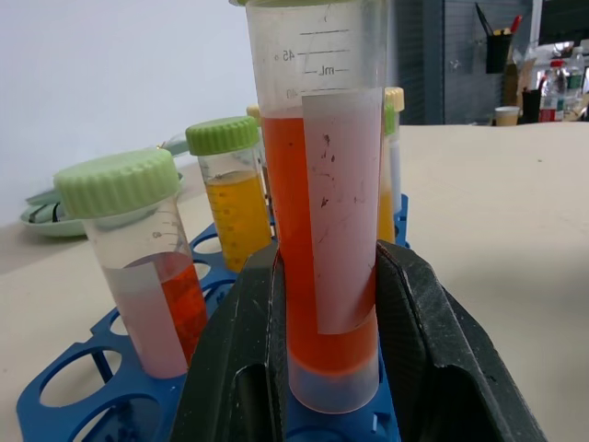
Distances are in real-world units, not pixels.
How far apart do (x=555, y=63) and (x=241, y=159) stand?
135.8 cm

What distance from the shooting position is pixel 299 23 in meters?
0.069

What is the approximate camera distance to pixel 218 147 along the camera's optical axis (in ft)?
0.540

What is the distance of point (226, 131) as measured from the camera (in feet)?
0.536

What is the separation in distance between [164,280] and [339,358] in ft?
0.193

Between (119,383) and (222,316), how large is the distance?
3.20 inches

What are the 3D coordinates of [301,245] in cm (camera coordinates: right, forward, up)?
(0.2, 8.5, -0.6)

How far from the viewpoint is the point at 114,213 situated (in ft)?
0.331

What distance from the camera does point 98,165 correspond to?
10.9 centimetres

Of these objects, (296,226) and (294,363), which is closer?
(296,226)

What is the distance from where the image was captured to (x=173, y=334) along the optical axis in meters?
0.120

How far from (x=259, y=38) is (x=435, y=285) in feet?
0.205

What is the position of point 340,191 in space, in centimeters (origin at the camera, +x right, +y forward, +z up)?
(1.0, 7.8, 0.6)

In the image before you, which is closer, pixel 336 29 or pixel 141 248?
pixel 336 29

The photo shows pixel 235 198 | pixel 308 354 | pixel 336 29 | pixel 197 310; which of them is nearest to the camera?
pixel 336 29

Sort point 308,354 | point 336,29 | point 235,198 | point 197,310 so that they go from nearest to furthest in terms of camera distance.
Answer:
point 336,29 < point 308,354 < point 197,310 < point 235,198

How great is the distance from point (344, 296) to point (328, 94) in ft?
0.151

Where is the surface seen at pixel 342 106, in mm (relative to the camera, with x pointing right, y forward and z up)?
(10, 73, 23)

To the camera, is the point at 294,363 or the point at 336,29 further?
the point at 294,363

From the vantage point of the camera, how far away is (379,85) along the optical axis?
77 millimetres

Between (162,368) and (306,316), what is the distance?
62 millimetres

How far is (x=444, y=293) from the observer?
7.1 cm

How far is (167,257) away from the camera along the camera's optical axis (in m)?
0.115
